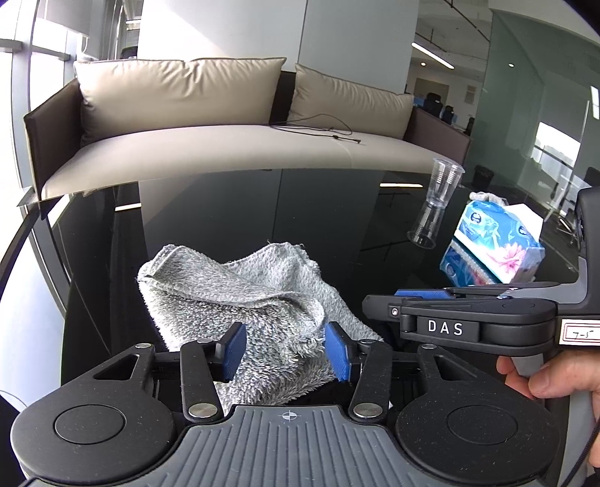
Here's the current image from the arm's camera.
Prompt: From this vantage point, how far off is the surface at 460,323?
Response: 0.111 meters

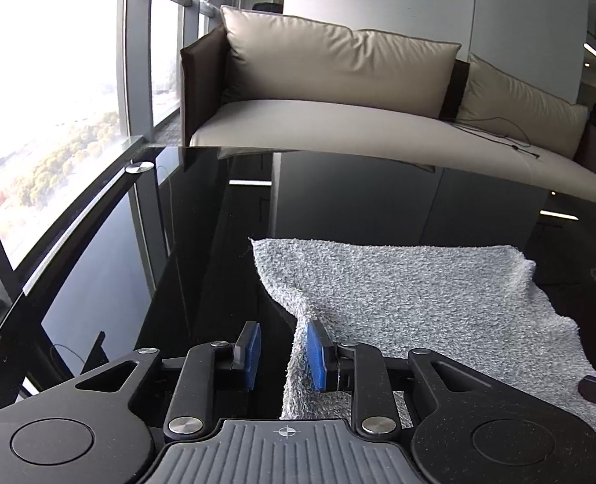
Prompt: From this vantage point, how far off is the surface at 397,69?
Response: 1.137 meters

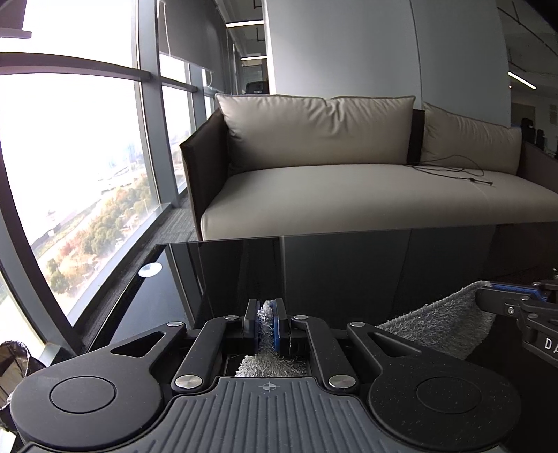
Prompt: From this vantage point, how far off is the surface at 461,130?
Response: 1.091 meters

